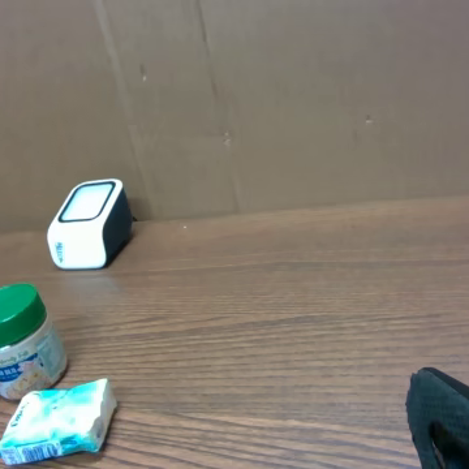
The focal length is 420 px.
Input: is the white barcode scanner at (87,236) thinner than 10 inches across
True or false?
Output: True.
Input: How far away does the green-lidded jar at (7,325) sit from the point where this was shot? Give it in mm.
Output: About 342 millimetres.
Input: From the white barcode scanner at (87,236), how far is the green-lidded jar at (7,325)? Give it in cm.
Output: My estimate is 23.0 centimetres.
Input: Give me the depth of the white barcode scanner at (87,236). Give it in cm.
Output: Maybe 56.1 centimetres.
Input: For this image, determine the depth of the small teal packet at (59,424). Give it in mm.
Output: That's 301 millimetres.
